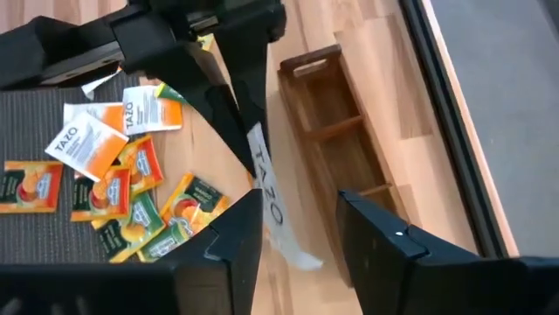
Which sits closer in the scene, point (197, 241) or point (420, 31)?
point (197, 241)

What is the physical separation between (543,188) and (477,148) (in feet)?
3.814

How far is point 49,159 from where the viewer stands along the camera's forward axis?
14.40 inches

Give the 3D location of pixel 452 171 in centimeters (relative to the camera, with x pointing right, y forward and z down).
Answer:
(20.6, 33.4, 2.0)

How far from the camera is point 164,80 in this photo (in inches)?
4.86

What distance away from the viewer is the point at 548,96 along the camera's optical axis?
1.201m

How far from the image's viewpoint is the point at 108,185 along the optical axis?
1.136 ft

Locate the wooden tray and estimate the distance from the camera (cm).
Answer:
(336, 131), 32.4 cm

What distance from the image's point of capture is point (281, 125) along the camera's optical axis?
14.17 inches

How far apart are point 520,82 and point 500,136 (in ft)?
0.888

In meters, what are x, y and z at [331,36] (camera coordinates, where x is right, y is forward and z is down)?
(0.073, 0.382, -0.160)

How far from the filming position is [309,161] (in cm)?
34.5

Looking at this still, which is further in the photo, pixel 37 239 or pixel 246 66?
pixel 37 239

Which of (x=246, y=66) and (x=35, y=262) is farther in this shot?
(x=35, y=262)

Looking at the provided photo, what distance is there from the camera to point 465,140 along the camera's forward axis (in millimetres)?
325

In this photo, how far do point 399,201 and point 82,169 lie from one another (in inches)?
14.52

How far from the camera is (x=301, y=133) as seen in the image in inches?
13.14

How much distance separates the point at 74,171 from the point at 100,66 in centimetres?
28.1
